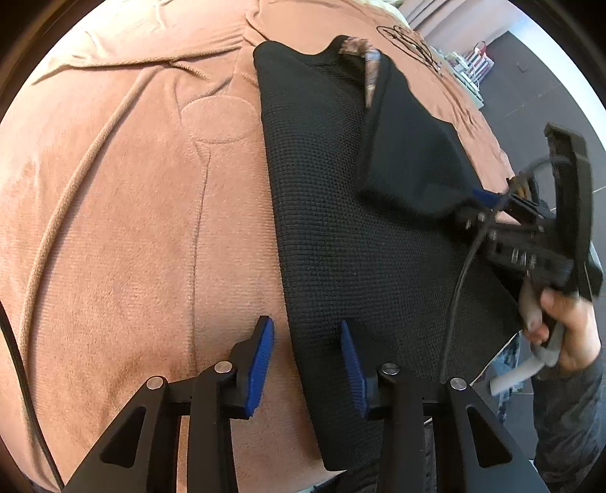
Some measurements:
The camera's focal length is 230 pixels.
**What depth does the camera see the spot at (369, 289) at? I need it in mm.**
133 millimeters

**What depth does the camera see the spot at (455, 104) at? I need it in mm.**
376 millimeters

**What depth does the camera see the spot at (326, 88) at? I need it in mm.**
156 millimeters

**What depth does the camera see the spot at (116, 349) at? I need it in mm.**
74 millimeters

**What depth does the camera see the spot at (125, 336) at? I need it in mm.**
79 millimeters

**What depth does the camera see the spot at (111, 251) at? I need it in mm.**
83 millimeters

